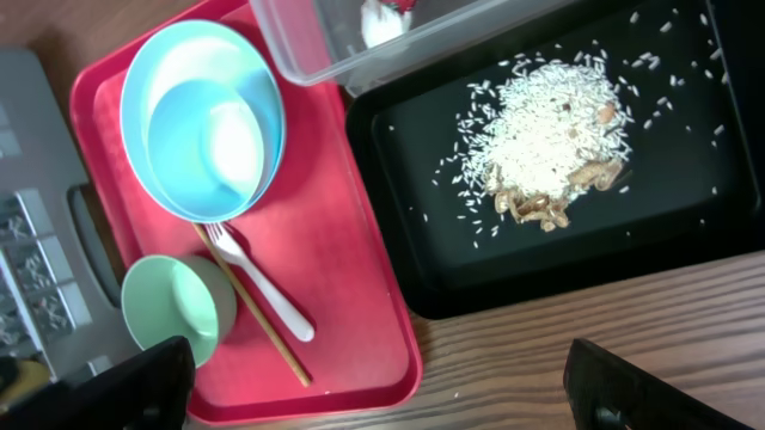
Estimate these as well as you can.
Query: What is the depth gap between the gripper fingertips and the pale blue bowl at <197, 51>, along the approach direction only? I need it in inches. No need to be exact.
Result: 12 in
Query: How big is the sideways gap from the hand to the pale blue bowl at <197, 51>, and which way? I need it in inches. No need to be exact.
Result: left 7 in
Query: which closer to fingertip, the light green bowl at <179, 299> or the white fork
Result: the white fork
